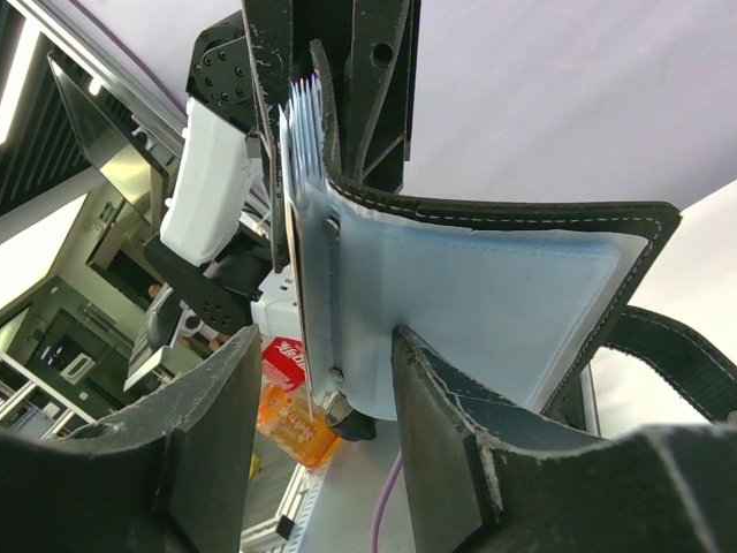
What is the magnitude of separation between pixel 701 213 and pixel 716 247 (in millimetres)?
70

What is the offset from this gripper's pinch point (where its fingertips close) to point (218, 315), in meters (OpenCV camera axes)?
(-0.132, 0.020, 0.321)

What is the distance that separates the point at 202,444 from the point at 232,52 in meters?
0.274

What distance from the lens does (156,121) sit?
2.403 feet

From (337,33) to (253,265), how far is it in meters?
0.327

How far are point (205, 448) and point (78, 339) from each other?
5041mm

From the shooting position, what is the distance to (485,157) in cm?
67.3

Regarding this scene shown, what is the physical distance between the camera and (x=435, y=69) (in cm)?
62.4

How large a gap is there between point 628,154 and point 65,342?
4855 mm

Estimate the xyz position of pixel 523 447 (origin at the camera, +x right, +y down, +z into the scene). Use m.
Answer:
(0.020, 0.022, 0.066)

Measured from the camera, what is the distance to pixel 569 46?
57.7cm

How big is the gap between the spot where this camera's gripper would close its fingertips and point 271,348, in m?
0.587

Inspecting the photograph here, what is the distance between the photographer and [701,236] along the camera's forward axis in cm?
54.8

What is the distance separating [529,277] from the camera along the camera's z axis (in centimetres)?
12.2

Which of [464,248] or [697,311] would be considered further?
[697,311]

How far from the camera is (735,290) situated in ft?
1.532

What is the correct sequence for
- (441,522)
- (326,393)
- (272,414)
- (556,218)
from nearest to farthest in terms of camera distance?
(441,522) → (556,218) → (326,393) → (272,414)

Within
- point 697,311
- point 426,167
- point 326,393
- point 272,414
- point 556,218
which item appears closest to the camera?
point 556,218

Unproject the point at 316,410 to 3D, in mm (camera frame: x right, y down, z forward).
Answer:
(-88, 224, 826)

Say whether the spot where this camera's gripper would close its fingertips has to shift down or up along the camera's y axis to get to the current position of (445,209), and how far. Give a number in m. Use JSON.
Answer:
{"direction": "up", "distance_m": 0.033}

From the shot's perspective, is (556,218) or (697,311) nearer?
(556,218)

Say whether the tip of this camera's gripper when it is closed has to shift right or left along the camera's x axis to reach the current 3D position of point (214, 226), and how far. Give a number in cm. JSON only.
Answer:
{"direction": "left", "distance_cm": 11.8}

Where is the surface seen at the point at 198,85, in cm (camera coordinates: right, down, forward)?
(-11.2, -12.5, 31.9)

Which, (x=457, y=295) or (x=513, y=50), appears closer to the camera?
(x=457, y=295)

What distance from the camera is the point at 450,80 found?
0.628 metres

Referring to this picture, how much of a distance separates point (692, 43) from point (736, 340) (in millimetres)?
323

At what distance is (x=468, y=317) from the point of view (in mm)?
135
